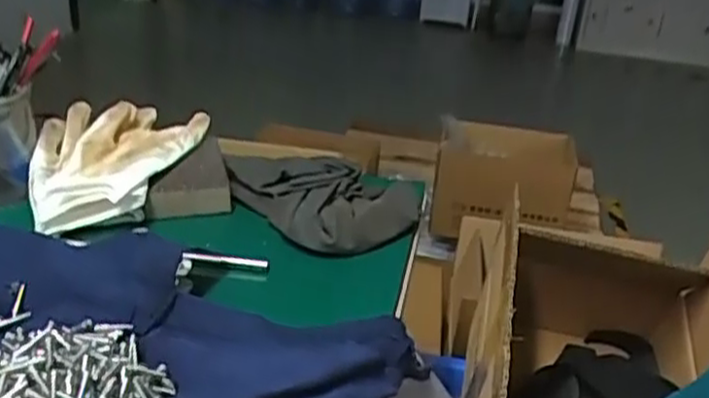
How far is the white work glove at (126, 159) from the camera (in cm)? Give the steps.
Opposite edges: (38, 139), (203, 139)
Physical size ≈ 14.2 cm
Size in pixels = 203 - 38 = 165 px
Focal length ≈ 730 px
Distance from the camera = focal length · physical size / size in pixels = 730 · 14.2 / 165 = 62.8 cm
